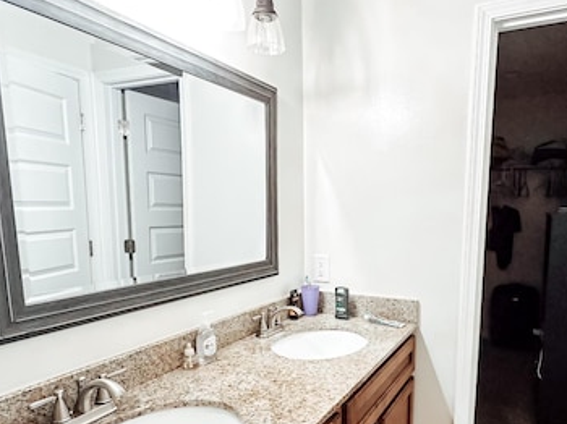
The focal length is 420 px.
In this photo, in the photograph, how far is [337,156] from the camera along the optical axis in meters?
1.92

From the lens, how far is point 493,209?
3791 millimetres

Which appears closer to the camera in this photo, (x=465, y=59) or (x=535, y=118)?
(x=465, y=59)

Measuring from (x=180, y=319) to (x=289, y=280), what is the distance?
66cm

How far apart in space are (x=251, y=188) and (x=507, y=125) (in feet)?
10.4

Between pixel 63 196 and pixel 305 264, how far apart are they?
1150mm

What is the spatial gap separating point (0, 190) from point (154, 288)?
1.52 ft

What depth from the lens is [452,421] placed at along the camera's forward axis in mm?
1604

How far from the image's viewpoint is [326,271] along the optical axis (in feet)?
6.36

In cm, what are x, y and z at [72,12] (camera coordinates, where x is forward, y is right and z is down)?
(112, -48, -45)

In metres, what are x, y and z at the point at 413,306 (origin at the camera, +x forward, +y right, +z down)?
(1.69, 0.57, 0.41)

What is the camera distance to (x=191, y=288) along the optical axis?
1.39 meters

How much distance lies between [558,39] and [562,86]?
1.12 meters

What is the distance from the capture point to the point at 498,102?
13.0 feet

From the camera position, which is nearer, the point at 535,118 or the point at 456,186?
the point at 456,186

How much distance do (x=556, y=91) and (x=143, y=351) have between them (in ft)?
13.0

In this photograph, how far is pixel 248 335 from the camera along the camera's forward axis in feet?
5.28

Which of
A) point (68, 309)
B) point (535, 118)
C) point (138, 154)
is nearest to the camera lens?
point (68, 309)

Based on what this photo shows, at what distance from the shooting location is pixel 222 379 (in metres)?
1.18

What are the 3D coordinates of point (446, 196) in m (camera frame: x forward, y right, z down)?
(1.65, 0.67, -0.05)

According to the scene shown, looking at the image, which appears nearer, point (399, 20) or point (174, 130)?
point (174, 130)

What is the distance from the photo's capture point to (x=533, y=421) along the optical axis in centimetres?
228

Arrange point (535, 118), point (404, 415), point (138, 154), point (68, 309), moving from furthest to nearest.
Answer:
point (535, 118) → point (404, 415) → point (138, 154) → point (68, 309)
